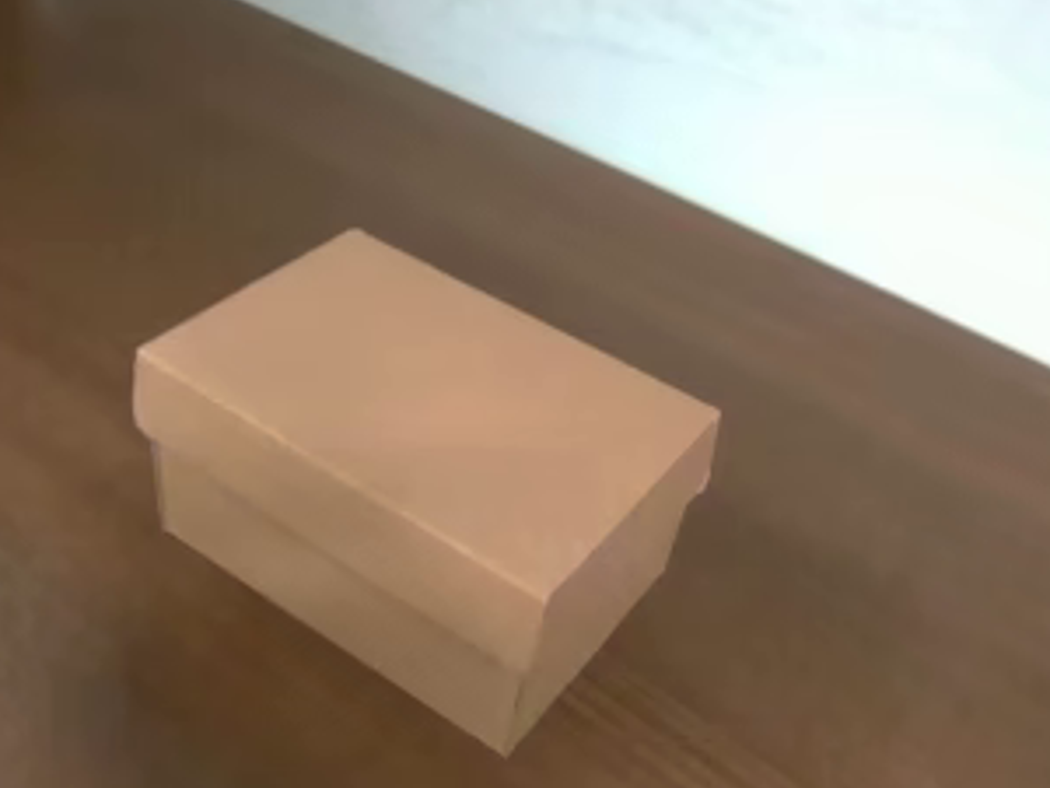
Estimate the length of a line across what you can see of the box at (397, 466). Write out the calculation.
Physical size ≈ 16.0 cm
Edge pixels: (299, 614), (504, 306)
Size in pixels = √((504 − 299)² + (614 − 306)²) = 370 px
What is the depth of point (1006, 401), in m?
0.68
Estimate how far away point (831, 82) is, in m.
0.71
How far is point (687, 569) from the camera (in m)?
0.54
